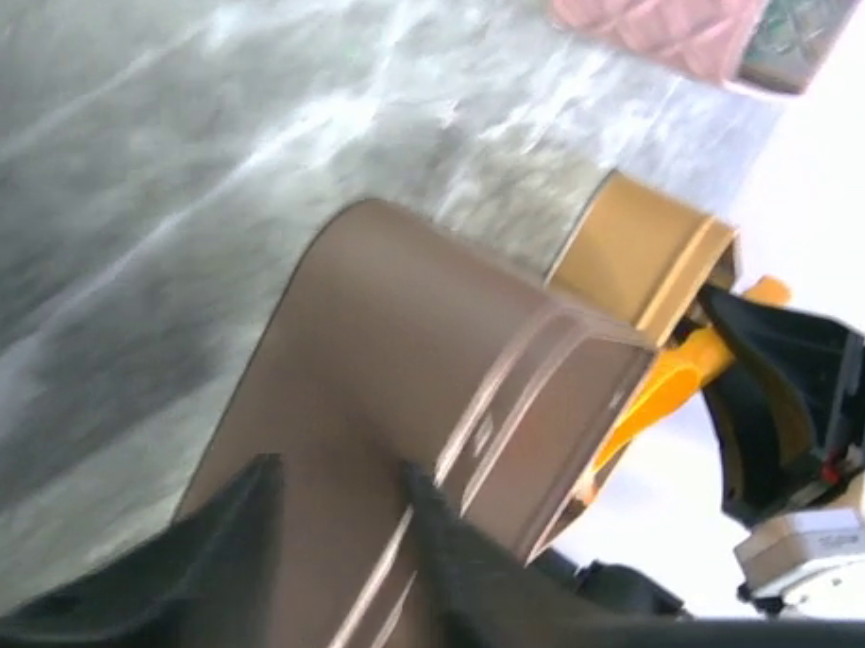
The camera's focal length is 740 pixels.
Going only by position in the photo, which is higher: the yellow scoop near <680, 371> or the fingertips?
the yellow scoop near <680, 371>
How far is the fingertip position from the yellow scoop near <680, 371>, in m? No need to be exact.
0.30 m
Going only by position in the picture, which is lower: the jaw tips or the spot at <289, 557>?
the spot at <289, 557>
